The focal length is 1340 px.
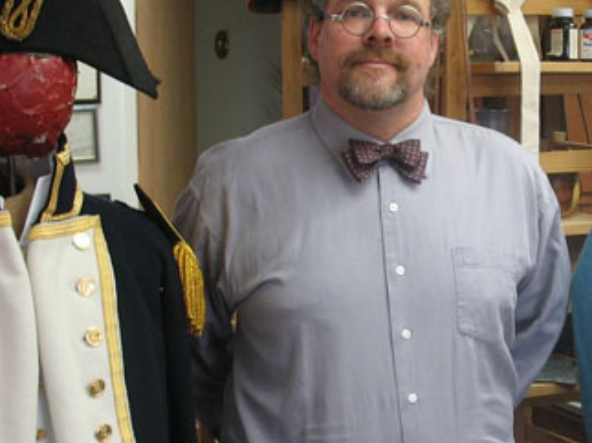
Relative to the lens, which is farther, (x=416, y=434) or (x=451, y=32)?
(x=451, y=32)

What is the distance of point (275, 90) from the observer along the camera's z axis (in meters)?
7.77

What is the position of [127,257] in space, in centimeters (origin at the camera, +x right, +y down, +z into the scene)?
(-20, 4, 167)

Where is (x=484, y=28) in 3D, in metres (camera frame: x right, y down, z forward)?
(0.38, -0.39, 2.66)

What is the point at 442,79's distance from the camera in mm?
2548

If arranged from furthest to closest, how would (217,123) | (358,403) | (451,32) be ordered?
(217,123), (451,32), (358,403)

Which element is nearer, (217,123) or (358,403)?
(358,403)

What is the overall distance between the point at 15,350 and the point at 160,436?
8.6 inches

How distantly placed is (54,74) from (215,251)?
0.49m

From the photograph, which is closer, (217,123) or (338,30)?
(338,30)

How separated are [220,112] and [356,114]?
5835 millimetres

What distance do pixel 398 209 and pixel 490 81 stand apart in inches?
27.6

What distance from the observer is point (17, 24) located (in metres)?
1.52

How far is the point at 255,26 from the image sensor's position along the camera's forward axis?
7852 millimetres

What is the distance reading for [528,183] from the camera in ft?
6.88

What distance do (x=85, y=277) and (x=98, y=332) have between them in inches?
2.6

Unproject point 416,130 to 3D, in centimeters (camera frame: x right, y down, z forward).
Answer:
(18, -14, 202)

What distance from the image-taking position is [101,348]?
1599mm

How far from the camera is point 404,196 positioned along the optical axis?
1956 mm

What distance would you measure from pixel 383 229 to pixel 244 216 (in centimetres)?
20

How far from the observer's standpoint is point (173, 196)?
7198 millimetres

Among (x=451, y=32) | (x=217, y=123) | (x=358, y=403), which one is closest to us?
(x=358, y=403)

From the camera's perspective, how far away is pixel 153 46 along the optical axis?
22.8 feet
